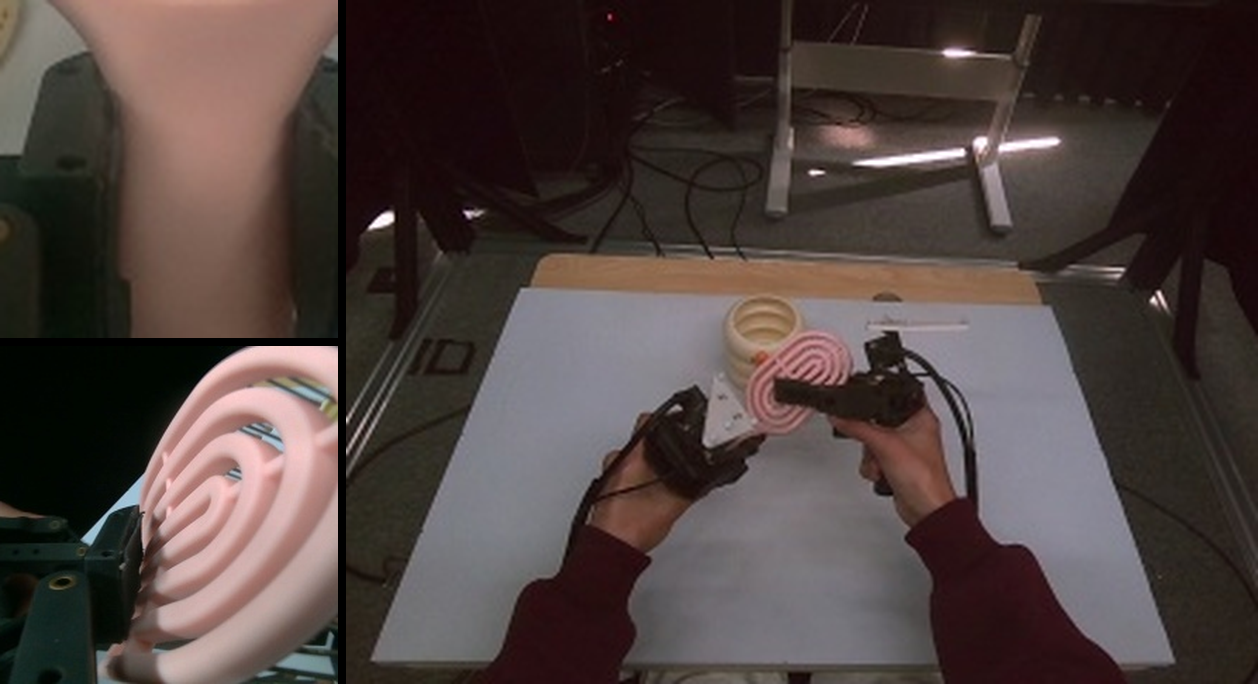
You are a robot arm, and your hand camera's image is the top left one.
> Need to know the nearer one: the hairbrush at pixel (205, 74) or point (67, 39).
the hairbrush at pixel (205, 74)
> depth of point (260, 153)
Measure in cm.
approx. 8.0 centimeters
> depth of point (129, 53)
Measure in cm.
approx. 7.5 centimeters
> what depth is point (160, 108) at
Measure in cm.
approx. 7.7 centimeters
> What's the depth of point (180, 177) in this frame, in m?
approx. 0.079 meters
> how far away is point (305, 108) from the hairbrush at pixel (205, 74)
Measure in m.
approx. 0.012 meters
